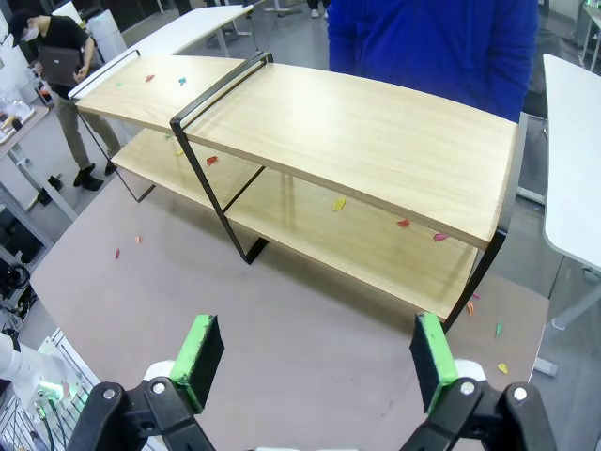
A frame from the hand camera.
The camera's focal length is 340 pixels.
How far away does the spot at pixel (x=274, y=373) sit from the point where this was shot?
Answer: 558 millimetres
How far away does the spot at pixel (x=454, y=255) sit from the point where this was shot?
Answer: 459 millimetres
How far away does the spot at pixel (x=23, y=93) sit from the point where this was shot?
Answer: 3900 millimetres
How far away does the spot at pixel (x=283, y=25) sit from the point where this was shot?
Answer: 3543 millimetres
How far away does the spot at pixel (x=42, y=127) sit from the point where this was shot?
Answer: 3441 millimetres
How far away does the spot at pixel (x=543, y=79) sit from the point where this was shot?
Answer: 1468 millimetres
